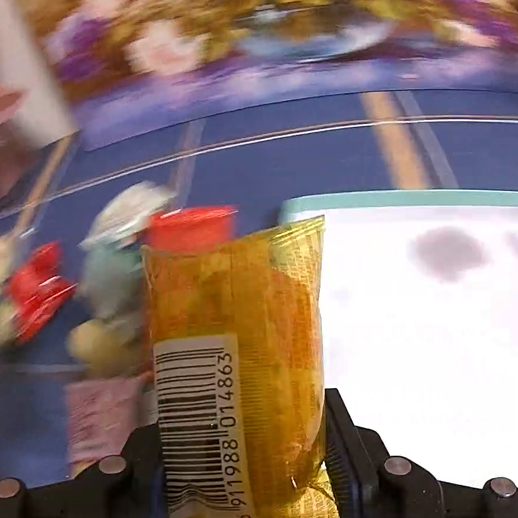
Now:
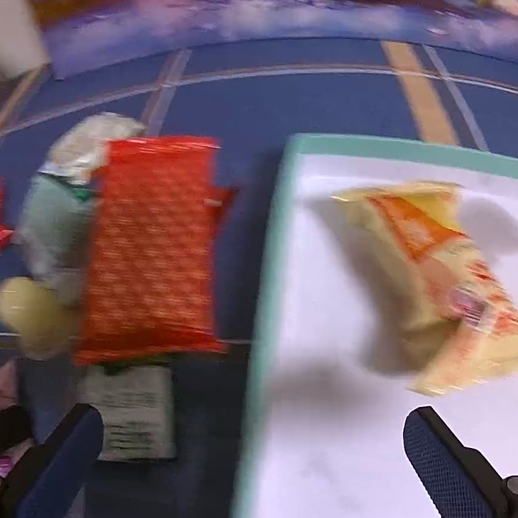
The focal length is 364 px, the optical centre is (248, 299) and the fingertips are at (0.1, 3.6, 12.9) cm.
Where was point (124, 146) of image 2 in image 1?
[165, 219]
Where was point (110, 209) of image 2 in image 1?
[160, 270]
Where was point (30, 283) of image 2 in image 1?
[96, 327]
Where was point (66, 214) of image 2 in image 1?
[120, 272]
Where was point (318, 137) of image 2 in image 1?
[307, 199]
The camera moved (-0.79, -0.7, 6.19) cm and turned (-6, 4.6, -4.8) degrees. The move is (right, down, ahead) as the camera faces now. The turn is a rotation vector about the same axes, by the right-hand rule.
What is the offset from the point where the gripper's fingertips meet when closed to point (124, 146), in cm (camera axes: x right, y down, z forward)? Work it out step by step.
In image 1: (165, 219)
Lens distortion: too large to triangulate
Estimated depth ≈ 17.8 cm
Right of the camera ≈ -6.8 cm
Down from the camera ≈ -8.4 cm
Offset = (right, down, depth) − fingertips = (-6.8, -8.4, 17.8) − (0.1, 3.6, 12.9) = (-6.9, -12.0, 4.9) cm
Between the fingers? no
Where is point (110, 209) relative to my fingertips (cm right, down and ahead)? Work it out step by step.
In image 1: (160, 270)
Lens distortion: too large to triangulate
Estimated depth ≈ 16.2 cm
Right of the camera ≈ -6.7 cm
Down from the camera ≈ -4.3 cm
Offset = (right, down, depth) − fingertips = (-6.7, -4.3, 16.2) − (0.1, 3.6, 12.9) = (-6.8, -7.9, 3.3) cm
Between the fingers? no
